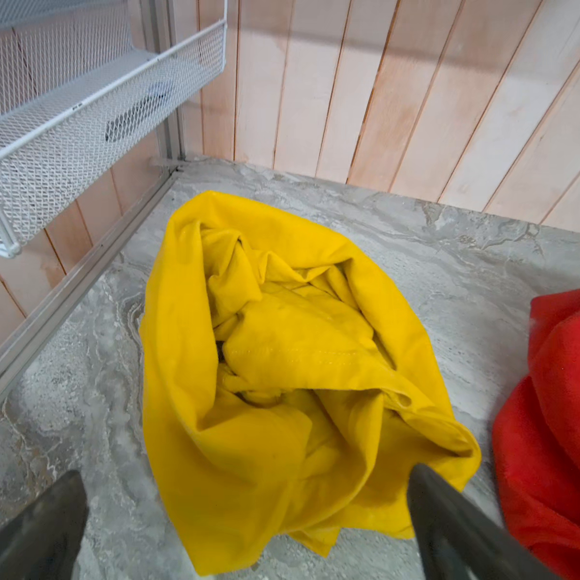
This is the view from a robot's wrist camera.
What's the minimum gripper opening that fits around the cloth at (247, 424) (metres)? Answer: 0.194 m
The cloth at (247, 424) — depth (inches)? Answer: 7.0 in
